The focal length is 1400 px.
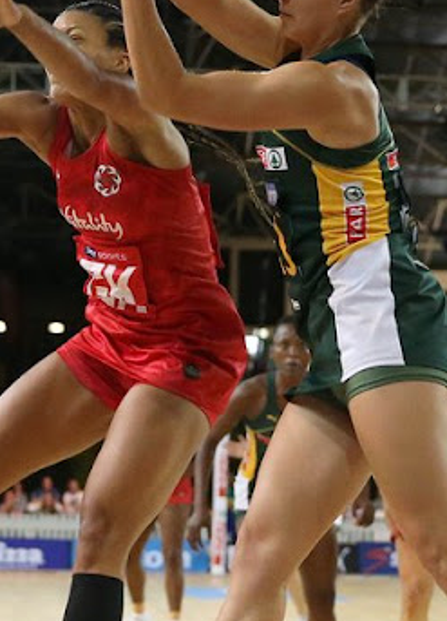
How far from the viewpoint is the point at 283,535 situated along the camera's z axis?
3376 millimetres

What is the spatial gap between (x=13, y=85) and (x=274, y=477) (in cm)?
1777

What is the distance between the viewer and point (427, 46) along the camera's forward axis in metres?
23.8

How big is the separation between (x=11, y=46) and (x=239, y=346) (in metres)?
20.1

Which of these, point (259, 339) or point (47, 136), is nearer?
point (47, 136)

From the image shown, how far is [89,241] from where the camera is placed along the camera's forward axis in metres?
4.02

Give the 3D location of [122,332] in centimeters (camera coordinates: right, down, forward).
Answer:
(-29, 6, 401)

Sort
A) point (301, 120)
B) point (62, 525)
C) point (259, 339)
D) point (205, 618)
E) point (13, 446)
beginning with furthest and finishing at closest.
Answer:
point (259, 339), point (62, 525), point (205, 618), point (13, 446), point (301, 120)

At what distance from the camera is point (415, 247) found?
353 centimetres

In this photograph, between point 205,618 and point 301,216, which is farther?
point 205,618

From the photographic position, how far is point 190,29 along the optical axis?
21.7 m

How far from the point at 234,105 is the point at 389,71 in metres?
21.4

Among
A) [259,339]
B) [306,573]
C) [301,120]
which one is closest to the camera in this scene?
[301,120]

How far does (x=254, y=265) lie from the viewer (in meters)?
29.4

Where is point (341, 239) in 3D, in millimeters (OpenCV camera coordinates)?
(287, -172, 3428)

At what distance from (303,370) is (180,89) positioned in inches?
192

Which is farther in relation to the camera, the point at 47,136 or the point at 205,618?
the point at 205,618

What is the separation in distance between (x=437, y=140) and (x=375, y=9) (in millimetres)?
23623

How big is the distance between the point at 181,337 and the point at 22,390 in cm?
48

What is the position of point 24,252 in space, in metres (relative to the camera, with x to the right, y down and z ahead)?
(-4.13, -1.20, 28.93)

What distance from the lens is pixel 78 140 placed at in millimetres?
4055

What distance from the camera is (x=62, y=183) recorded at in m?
4.04

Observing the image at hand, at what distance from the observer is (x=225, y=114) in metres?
3.17
